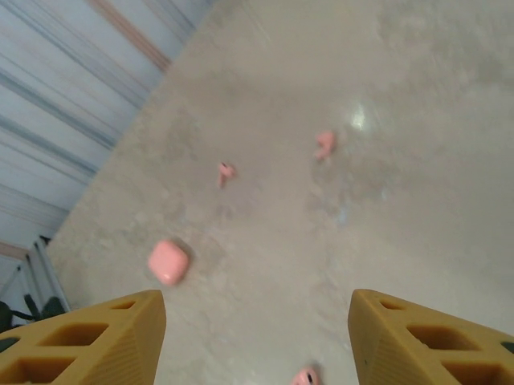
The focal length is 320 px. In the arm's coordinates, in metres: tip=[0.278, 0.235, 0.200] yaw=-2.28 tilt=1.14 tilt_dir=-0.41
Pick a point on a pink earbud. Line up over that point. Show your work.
Pink earbud: at (325, 139)
Where the gripper would land: (397, 361)
Offset right in the image ≈ -0.022 m
Offset up in the image ≈ 0.207 m
Image right, in the arm's axes = (cos(yaw), sin(yaw)) = (cos(-2.28), sin(-2.28)) = (-0.651, -0.759)
Image up, in the arm's axes = (-sin(yaw), cos(yaw)) = (0.759, -0.651)
Move = offset right × image right + offset up × image up = -0.022 × (-0.651, -0.759) + 0.207 × (0.759, -0.651) = (0.171, -0.118) m
New position = tip + move = (0.278, 0.235) + (0.171, -0.118) = (0.449, 0.117) m
Distance to move = √(0.171² + (-0.118)²) = 0.208 m
Lined up before the move (within 0.02 m)? 0.208 ≥ 0.02, so no
